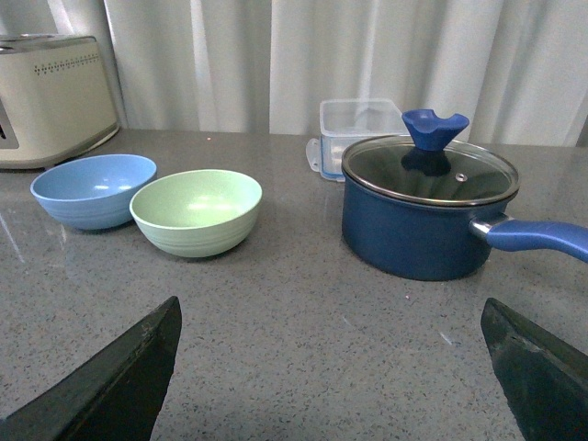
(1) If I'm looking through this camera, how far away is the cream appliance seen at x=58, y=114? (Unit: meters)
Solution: around 0.59 meters
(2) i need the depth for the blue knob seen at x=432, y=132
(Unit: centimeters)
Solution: around 34 centimeters
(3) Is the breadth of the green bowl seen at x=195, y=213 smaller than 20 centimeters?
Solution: yes
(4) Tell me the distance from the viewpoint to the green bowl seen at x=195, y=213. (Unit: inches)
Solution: around 17 inches
